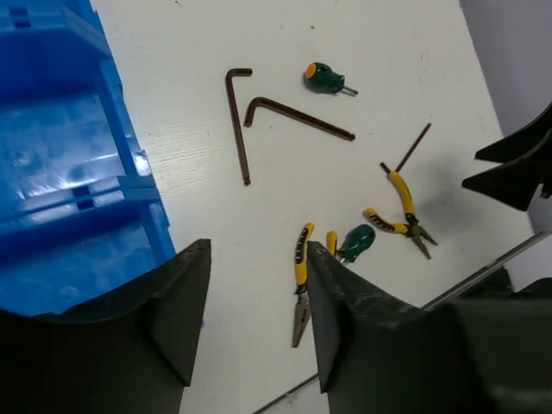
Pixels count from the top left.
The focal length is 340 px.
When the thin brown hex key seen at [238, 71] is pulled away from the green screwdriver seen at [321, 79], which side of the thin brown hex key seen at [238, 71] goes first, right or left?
Left.
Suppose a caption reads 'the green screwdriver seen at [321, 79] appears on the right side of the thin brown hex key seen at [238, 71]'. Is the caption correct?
Yes.
